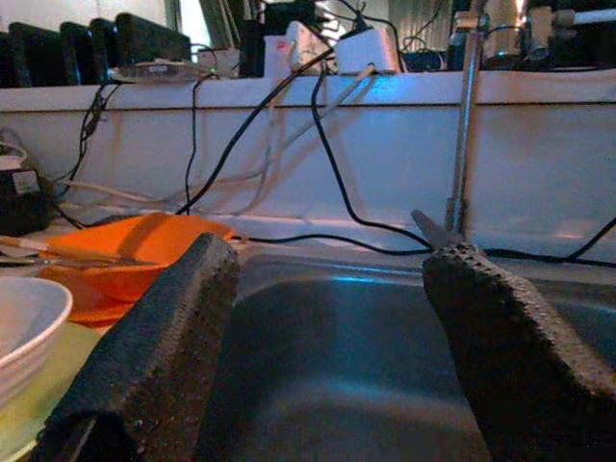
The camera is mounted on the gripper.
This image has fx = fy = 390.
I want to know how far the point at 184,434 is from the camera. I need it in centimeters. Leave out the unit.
6.6

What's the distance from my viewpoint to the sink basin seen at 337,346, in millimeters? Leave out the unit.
482

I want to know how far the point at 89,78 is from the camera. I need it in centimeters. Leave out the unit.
67.2

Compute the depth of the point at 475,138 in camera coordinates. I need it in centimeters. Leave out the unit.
46.0

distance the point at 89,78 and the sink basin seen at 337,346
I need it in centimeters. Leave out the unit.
61.8

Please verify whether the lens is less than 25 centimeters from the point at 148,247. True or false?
false

